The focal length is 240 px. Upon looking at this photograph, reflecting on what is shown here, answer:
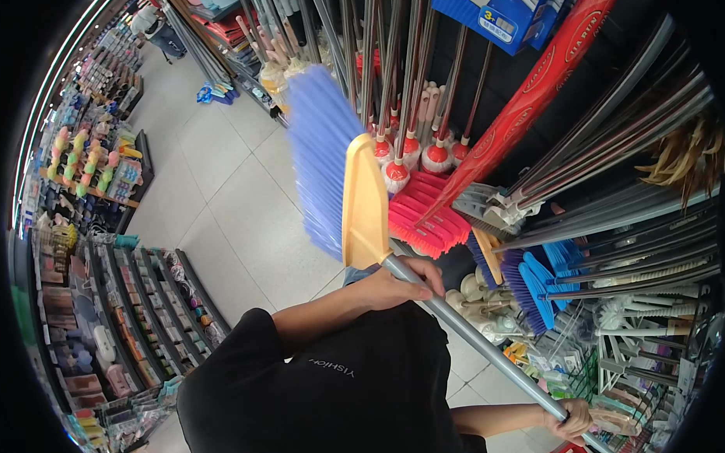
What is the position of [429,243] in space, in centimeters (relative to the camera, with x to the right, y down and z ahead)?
(24.4, 6.1, 84.9)

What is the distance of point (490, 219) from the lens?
2.317ft

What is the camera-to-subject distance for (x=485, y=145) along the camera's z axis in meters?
0.326

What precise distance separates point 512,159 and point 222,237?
2008 mm

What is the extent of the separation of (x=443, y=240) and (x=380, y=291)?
63.4cm

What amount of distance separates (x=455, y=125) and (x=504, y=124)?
59.8 centimetres

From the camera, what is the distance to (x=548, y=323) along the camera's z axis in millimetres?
517

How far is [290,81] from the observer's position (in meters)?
0.219

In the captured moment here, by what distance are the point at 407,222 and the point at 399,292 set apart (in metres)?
0.600

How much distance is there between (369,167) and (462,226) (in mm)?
737

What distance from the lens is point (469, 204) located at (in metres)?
0.748

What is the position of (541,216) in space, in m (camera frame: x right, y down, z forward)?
(0.608, -0.035, 0.646)

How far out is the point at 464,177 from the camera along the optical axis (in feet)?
1.382

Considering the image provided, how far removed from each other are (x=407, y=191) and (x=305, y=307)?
2.106 feet

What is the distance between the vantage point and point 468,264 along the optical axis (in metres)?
1.238

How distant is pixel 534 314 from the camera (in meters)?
0.595

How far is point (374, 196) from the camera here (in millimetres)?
235

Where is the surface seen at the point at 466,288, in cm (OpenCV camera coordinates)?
(53.8, 32.3, 113.1)
